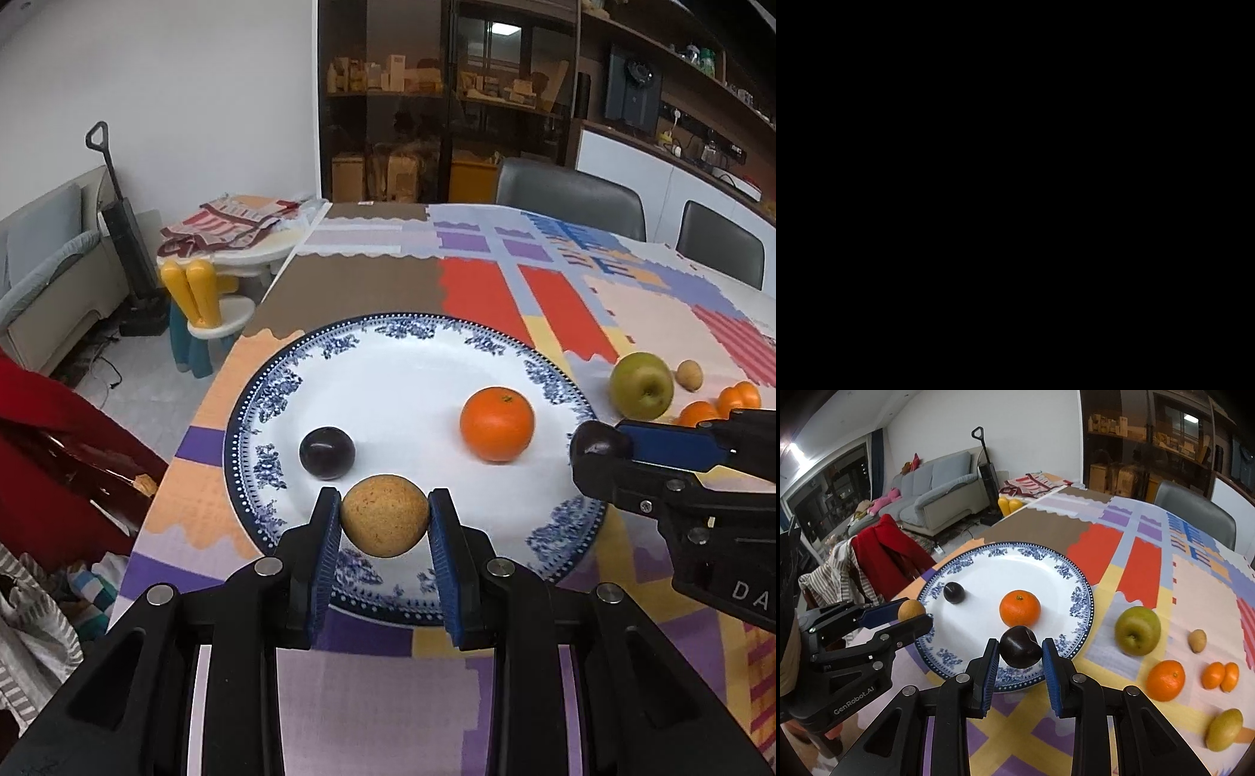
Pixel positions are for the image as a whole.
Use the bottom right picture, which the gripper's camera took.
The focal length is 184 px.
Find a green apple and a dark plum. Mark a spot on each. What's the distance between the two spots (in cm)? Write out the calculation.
Green apple: pixel (1137, 630), depth ≈ 13.4 cm
Dark plum: pixel (953, 592), depth ≈ 20.9 cm
Offset across the image ≈ 18.4 cm
Depth offset = 20.9 - 13.4 = 7.5 cm
Total distance = √(offset across the image² + depth offset²) = √(18.4² + 7.5²) = 19.9 cm
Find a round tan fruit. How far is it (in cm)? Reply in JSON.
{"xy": [910, 608], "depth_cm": 13.6}
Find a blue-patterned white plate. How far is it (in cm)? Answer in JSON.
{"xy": [993, 567], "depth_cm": 25.7}
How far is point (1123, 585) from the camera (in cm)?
21.8
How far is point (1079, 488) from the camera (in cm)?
51.4
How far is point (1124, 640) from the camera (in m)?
0.144
